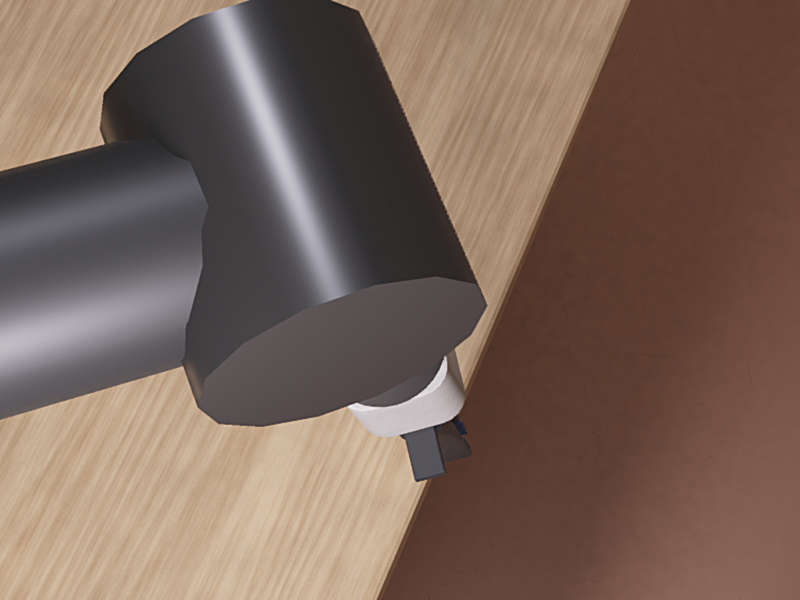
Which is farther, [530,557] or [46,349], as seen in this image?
[530,557]

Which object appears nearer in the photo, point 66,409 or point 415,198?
point 415,198

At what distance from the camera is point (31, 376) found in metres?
0.509

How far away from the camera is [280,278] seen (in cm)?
49.8

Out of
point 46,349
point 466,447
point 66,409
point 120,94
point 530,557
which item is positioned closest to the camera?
point 46,349

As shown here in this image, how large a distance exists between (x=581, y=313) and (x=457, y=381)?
1033 millimetres

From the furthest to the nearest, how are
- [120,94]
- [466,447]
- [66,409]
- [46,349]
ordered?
1. [66,409]
2. [466,447]
3. [120,94]
4. [46,349]

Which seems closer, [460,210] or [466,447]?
[466,447]

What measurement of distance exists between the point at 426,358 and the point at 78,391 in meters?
0.111

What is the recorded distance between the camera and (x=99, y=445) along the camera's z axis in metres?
0.959

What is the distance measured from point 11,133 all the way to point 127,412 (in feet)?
0.622

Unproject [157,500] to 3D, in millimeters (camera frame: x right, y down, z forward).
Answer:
(-130, 108, 948)

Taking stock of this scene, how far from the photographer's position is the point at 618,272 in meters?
1.745

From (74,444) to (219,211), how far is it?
1.566ft

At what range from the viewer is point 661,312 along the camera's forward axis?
5.673ft

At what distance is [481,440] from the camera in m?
1.676

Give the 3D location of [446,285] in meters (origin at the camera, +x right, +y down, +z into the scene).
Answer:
(0.014, -0.004, 0.515)

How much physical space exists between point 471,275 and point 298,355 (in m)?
0.056

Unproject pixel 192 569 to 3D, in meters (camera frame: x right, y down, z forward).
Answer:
(-0.110, 0.143, 0.933)

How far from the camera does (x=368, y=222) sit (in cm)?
50.6

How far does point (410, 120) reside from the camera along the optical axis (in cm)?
104.0

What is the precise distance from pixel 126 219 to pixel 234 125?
0.042m

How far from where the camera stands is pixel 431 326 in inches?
21.28
